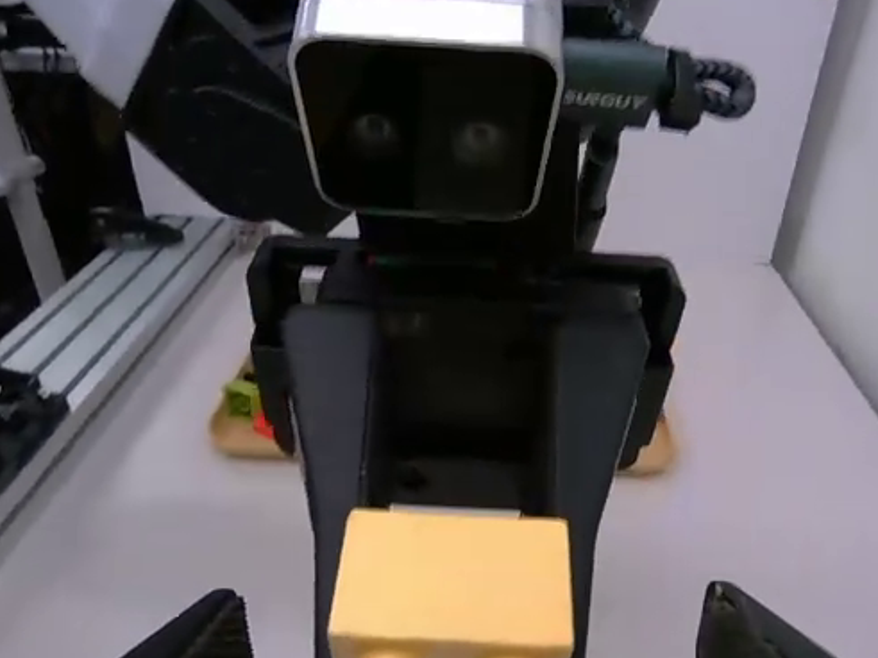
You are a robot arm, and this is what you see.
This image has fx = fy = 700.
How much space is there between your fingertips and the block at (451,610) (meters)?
~0.005 m
